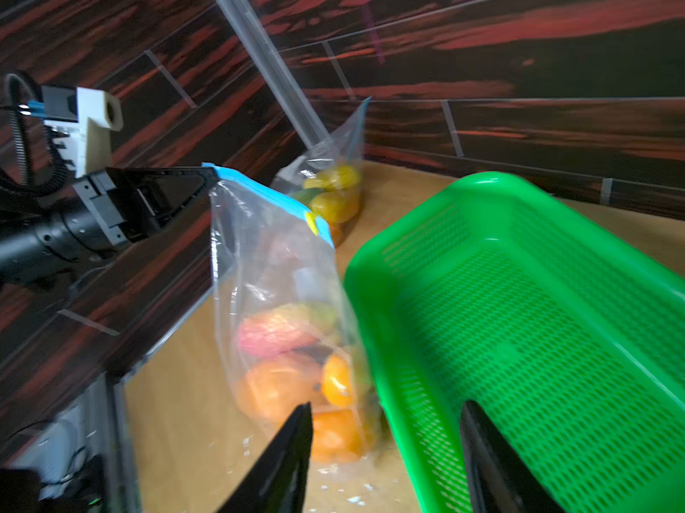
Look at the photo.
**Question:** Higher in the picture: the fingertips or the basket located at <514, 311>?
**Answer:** the basket located at <514, 311>

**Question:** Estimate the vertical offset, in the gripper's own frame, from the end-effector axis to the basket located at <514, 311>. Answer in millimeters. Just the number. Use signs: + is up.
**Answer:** -130

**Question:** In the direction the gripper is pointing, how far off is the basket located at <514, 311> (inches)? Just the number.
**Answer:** 9.0

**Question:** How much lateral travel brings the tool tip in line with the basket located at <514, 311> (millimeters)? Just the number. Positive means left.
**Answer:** -167

